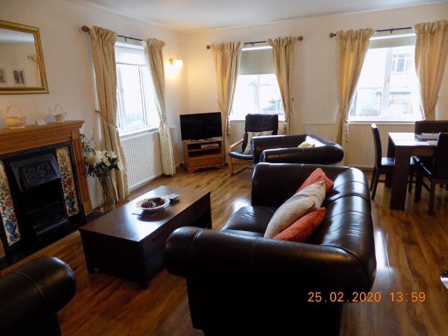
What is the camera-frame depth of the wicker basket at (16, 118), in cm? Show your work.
Edge pixels: (15, 105), (15, 128)
Physical size across the line of sight ≈ 20.0 cm
Apparent size = 128 - 105 = 23 px
Focal length ≈ 290 px
Depth = focal length · physical size / apparent size = 290 · 20.0 / 23 = 252.2 cm
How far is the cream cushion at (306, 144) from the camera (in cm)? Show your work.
Edge pixels: (297, 146), (314, 145)
Physical size across the line of sight ≈ 18.5 cm
Apparent size = √((314 - 297)² + (146 - 145)²) = 17 px
Depth = focal length · physical size / apparent size = 290 · 18.5 / 17 = 315.6 cm
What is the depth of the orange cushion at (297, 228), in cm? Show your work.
Edge pixels: (279, 240), (324, 207)
Physical size across the line of sight ≈ 25.7 cm
Apparent size = √((324 - 279)² + (240 - 207)²) = 56 px
Depth = focal length · physical size / apparent size = 290 · 25.7 / 56 = 133.1 cm
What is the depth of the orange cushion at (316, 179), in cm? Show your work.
Edge pixels: (300, 186), (333, 186)
Physical size across the line of sight ≈ 21.6 cm
Apparent size = 333 - 300 = 33 px
Depth = focal length · physical size / apparent size = 290 · 21.6 / 33 = 189.8 cm
